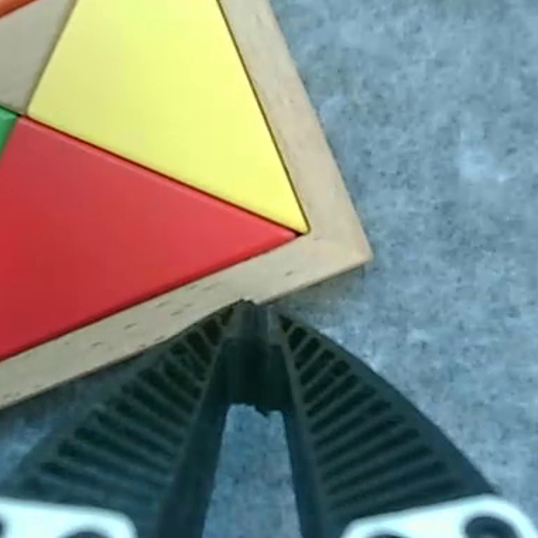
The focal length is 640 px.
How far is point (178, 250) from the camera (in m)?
0.134
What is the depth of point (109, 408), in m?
0.092
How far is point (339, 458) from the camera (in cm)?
8.5
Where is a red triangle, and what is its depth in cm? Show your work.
Pixel: (78, 235)
Endpoints: (16, 123), (96, 318)
Span in pixels = √((96 - 16)² + (318 - 123)²) = 211 px
Actual span ≈ 4.7 cm
Depth = focal length × actual span / span in pixels = 640 × 4.7 / 211 = 14.3 cm
